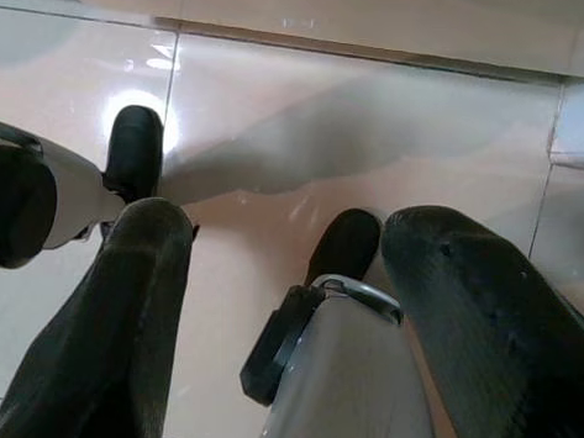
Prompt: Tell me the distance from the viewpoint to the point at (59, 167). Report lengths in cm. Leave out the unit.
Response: 35.6

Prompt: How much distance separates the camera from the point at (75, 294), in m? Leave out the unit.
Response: 0.068

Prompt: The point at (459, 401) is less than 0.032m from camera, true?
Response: No

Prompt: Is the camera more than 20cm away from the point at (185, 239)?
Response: No

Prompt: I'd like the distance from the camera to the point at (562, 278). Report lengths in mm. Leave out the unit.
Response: 649

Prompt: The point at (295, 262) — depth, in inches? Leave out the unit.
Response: 25.8

